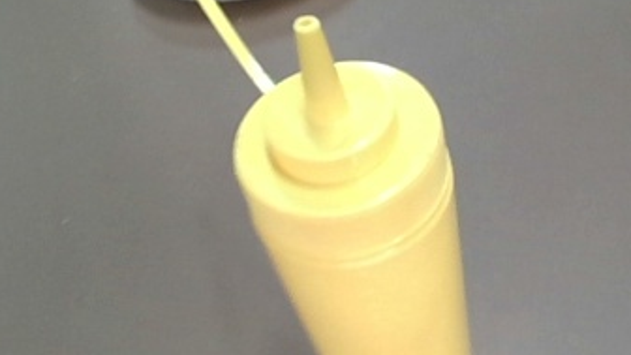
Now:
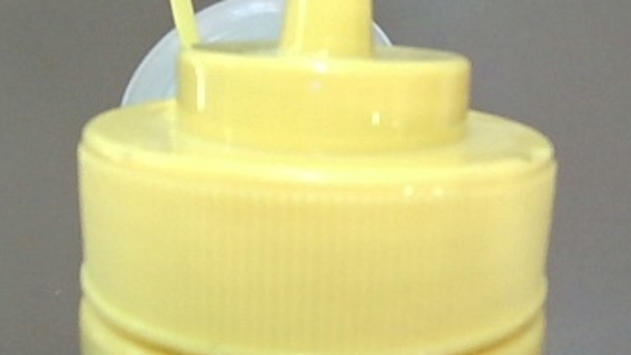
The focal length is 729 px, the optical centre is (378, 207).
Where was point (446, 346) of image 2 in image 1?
moved
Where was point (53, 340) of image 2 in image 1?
[77, 112]
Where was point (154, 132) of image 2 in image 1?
moved
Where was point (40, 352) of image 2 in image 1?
[65, 122]
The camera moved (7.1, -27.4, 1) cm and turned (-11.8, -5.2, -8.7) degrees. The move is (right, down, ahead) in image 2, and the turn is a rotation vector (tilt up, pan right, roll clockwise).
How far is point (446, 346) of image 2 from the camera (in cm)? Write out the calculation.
Same point in image 1: it moved, so can't triangulate
Depth by eye ≈ 7.7 cm
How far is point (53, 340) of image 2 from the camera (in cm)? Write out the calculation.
Same point in image 1: (77, 112)
Lens distortion: small
With the camera's turn undone = (77, 112) rotated by (11.8, 5.2, 8.7) degrees = (167, -83)
Shift in y = -83 − 340 = -423 px
Pixels from centre = -83 − 207 = -290 px
Depth = (focal length × move down − pixels from centre × move ahead) / shift = (729 × (-27.4) − (-290) × 1) / (-423) = (-19974.6 − (-290)) / (-423) = -19684.6 / (-423) = 46.5 cm
